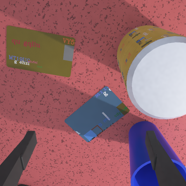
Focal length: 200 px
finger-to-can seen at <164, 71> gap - 8 cm.
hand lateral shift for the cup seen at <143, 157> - Right by 6 cm.
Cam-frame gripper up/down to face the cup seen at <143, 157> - Down.
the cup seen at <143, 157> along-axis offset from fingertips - 3 cm.
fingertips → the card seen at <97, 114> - 13 cm.
